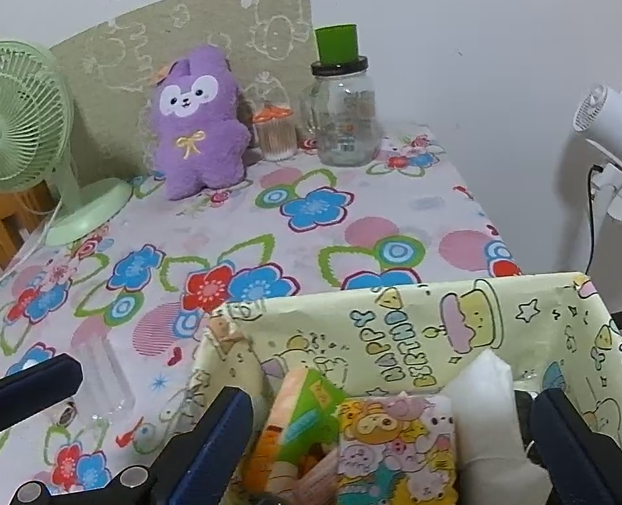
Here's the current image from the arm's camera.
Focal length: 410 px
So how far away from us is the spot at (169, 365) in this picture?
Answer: The spot at (169, 365) sits about 31.4cm away.
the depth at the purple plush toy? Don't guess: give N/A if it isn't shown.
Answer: It's roughly 52.4cm from the lens.
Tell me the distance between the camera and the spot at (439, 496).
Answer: Roughly 13.0cm.
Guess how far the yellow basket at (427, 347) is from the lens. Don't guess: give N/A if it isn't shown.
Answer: It's about 20.2cm away.
